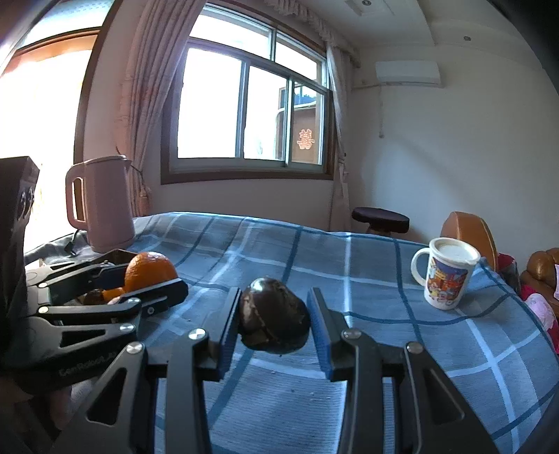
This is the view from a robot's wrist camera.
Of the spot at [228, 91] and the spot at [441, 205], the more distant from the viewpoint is the spot at [441, 205].
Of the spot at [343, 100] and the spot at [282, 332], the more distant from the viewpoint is the spot at [343, 100].
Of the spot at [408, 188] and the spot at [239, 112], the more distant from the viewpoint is the spot at [408, 188].
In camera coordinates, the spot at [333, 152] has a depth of 7.4 ft.
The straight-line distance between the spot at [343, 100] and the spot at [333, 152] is 2.1 ft.
